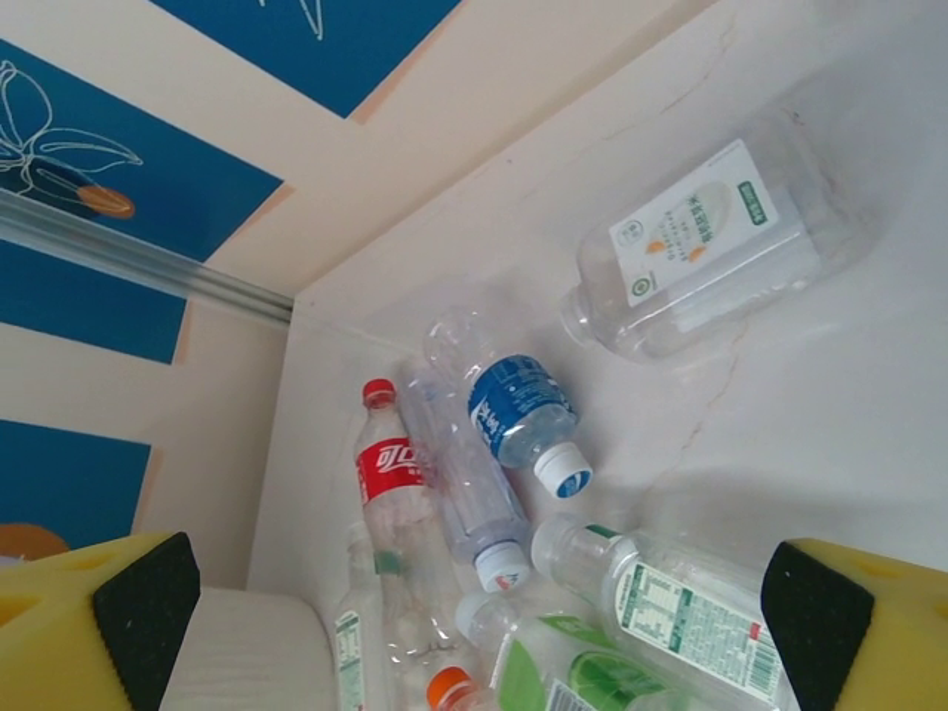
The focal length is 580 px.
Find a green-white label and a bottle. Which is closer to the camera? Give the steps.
Green-white label: pixel (679, 621), depth ≈ 24.5 cm
Bottle: pixel (522, 414), depth ≈ 36.1 cm
Compare the depths: 24.5 < 36.1
Closer to the camera: green-white label
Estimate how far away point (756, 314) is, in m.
0.322
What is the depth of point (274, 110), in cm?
53.0
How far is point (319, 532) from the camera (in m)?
0.607
